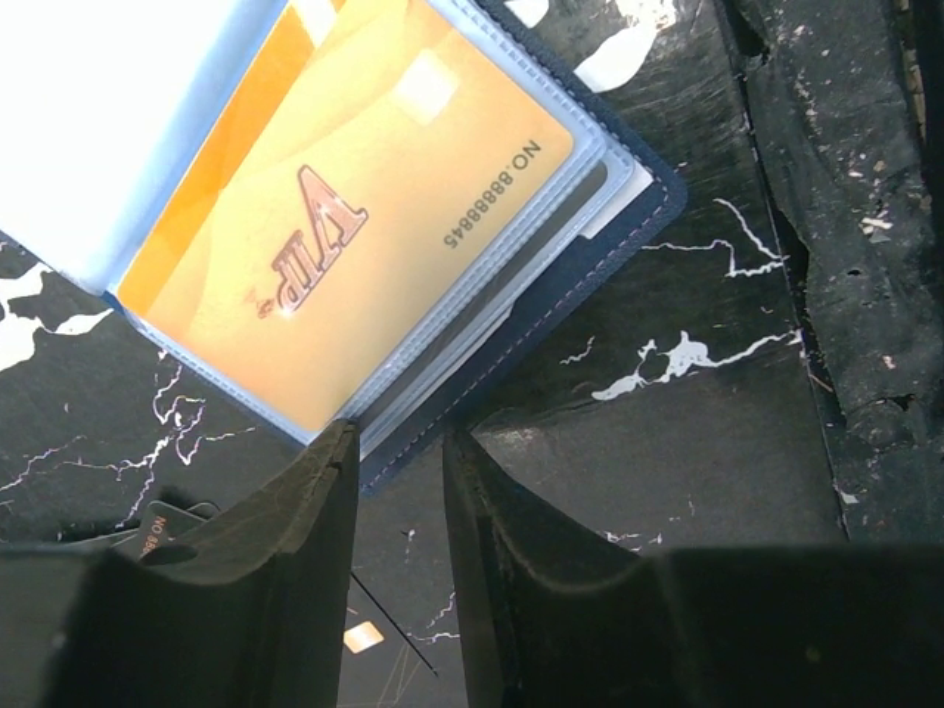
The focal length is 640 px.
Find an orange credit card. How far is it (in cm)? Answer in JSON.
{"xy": [365, 176], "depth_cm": 12.0}
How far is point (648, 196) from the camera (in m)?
0.120
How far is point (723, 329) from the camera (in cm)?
13.6
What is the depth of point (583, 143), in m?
0.113
